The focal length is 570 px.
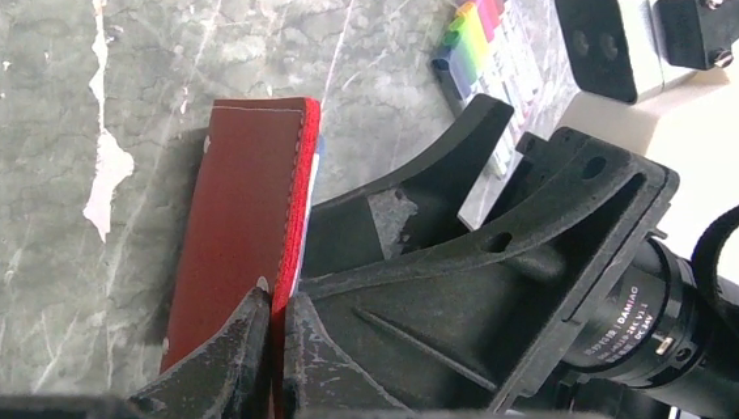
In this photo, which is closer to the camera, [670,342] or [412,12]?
[670,342]

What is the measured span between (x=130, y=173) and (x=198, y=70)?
51mm

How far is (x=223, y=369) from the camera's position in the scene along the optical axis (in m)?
0.089

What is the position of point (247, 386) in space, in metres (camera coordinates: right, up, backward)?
(-0.019, -0.028, -0.085)

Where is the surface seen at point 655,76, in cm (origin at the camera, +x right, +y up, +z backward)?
(9.3, 4.3, -19.7)

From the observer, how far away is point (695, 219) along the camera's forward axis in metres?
0.671

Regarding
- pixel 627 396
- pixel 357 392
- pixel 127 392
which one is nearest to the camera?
pixel 357 392

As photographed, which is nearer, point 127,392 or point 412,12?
point 127,392

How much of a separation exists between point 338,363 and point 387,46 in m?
0.265

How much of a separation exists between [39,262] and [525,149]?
0.604ft

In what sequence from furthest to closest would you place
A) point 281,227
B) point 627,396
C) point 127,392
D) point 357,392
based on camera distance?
point 627,396 → point 127,392 → point 281,227 → point 357,392

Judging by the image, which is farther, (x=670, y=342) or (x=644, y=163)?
(x=670, y=342)

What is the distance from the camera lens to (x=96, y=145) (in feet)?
0.624

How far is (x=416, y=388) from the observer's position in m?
0.180

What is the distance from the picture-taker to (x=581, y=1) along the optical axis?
0.206m

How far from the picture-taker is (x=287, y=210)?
5.37 inches

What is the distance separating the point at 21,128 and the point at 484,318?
15.8 centimetres

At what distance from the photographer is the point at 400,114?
351 millimetres

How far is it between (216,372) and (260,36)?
0.635 feet

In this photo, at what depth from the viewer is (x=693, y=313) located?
21.7cm

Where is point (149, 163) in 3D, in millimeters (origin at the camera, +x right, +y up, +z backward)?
(-84, 18, -209)

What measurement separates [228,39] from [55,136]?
86 mm

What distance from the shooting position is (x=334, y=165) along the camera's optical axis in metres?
0.303
